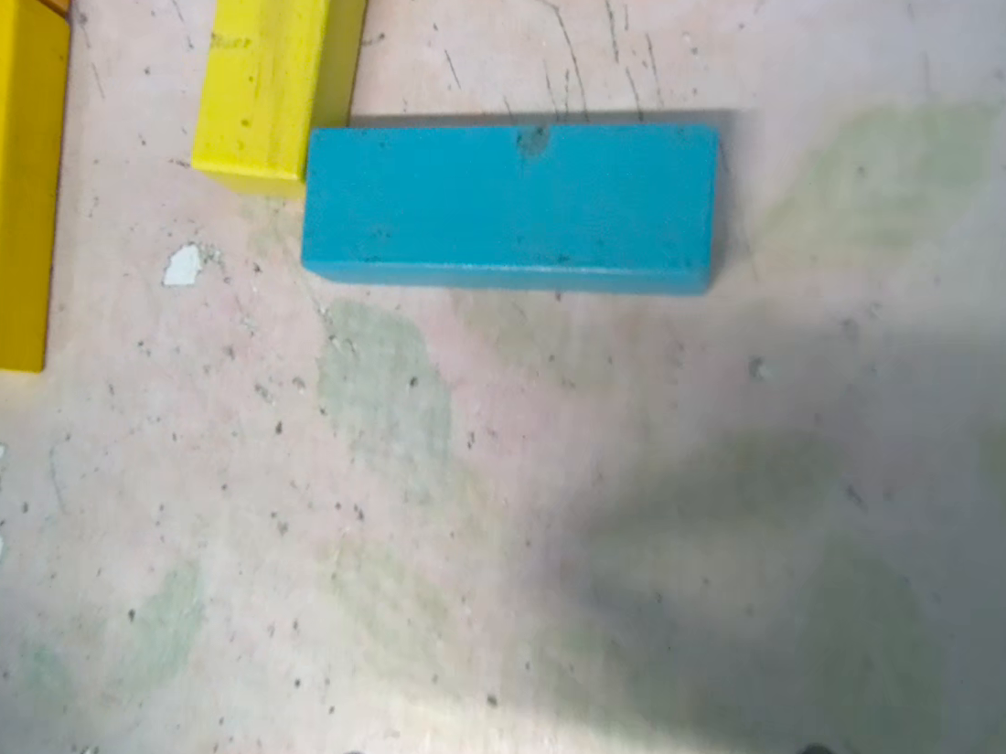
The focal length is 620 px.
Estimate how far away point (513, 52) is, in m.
0.15
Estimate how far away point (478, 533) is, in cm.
14.6
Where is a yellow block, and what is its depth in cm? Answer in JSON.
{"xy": [283, 57], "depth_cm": 14.3}
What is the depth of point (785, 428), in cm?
13.4
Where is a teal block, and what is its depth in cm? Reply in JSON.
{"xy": [539, 206], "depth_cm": 13.0}
